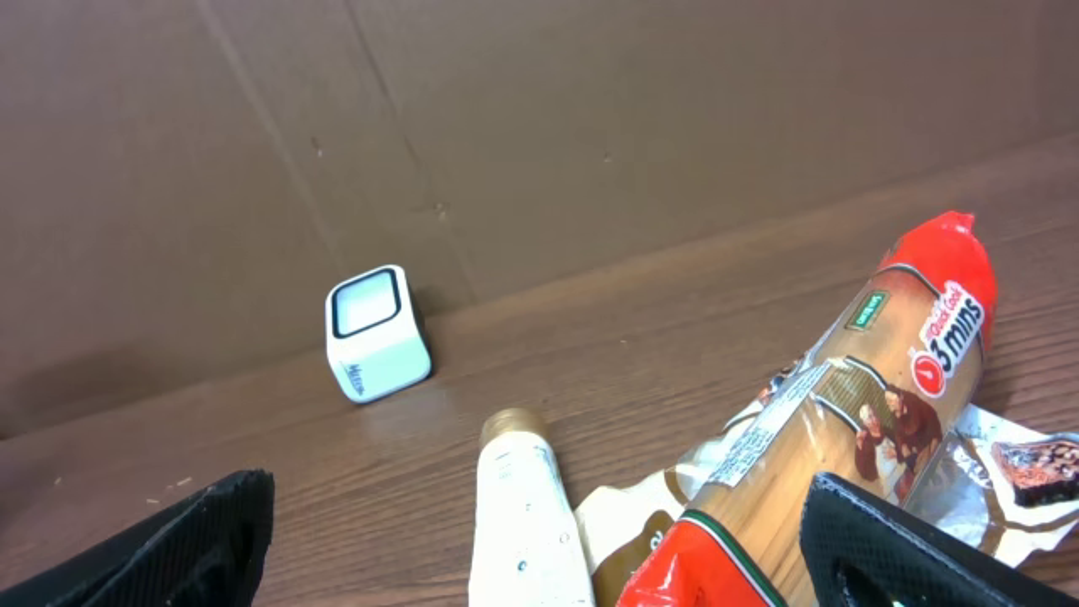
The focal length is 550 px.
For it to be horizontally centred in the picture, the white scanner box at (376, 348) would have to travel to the right.
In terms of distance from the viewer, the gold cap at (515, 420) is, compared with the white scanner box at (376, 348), closer.
